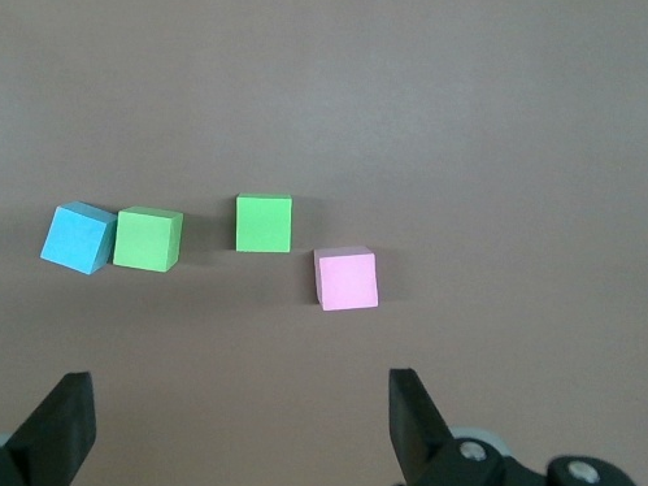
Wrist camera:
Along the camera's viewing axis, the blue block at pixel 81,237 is 55.2 cm out.
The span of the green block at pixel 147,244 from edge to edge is 7.0 cm.
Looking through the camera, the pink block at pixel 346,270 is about 55.7 cm away.
